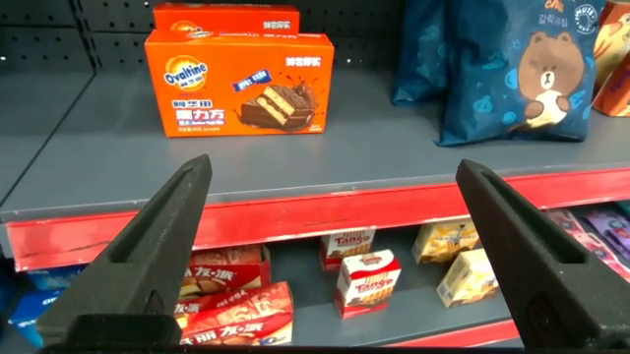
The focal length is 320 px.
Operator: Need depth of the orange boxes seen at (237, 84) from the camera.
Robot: Approximately 33.0 cm.
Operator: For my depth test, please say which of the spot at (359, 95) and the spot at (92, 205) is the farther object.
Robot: The spot at (359, 95).
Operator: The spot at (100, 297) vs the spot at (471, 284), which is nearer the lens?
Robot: The spot at (100, 297).
